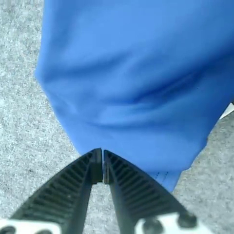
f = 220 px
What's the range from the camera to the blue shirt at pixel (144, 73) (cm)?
approximately 15.5 cm
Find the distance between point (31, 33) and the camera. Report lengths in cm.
approximately 21.3 cm
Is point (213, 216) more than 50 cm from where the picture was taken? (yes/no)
no
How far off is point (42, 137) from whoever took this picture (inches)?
approximately 9.1 in
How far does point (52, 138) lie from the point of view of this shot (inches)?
approximately 9.0 in
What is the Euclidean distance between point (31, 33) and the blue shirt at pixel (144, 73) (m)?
approximately 0.128 m
